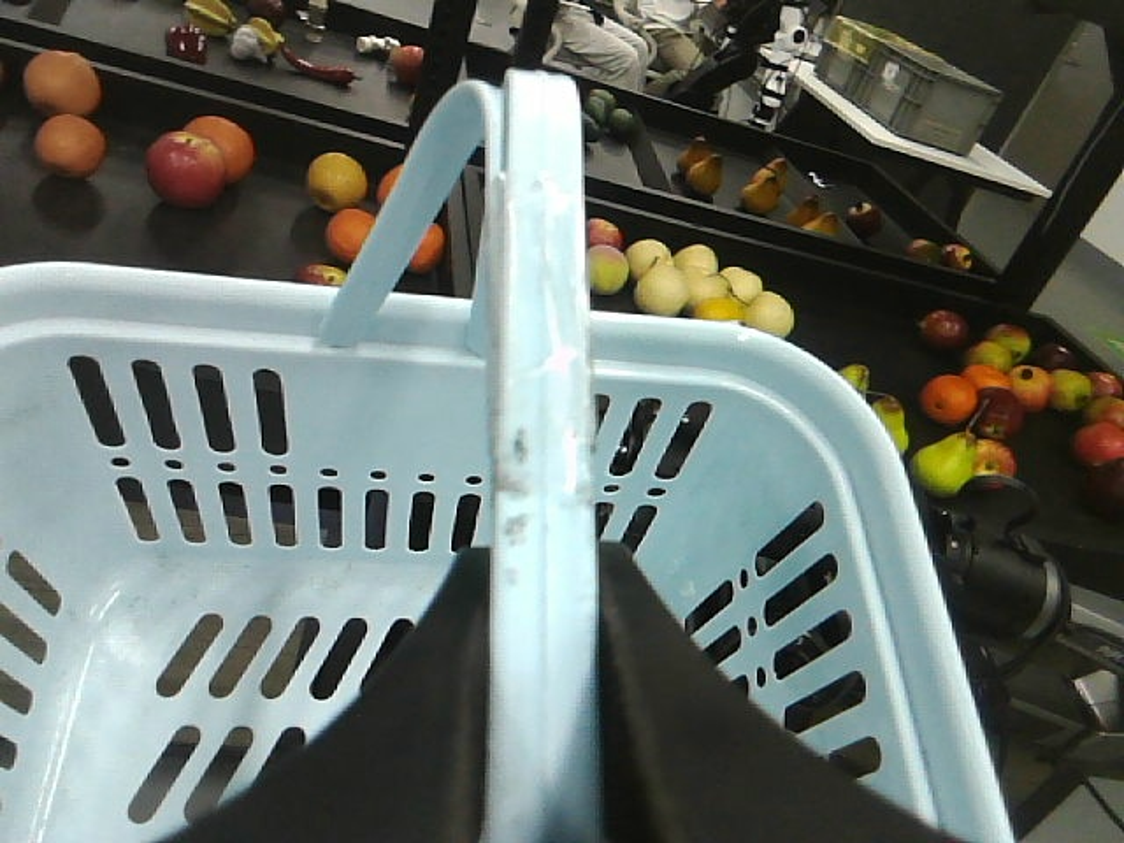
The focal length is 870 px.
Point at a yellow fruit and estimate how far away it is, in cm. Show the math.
Pixel: (338, 178)
Opposite edges: (306, 188), (366, 173)
Size in pixels = √((366 − 306)² + (188 − 173)²) = 62 px
Actual size ≈ 8.4 cm
Depth = focal length × actual size ÷ size in pixels = 870 × 8.4 ÷ 62 = 117.9 cm
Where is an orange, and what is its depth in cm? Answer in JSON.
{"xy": [225, 143], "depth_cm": 115.2}
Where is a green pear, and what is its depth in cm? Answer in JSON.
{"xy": [945, 461], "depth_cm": 108.2}
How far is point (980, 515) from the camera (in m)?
0.51
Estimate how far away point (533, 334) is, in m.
0.12
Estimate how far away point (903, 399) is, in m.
1.32
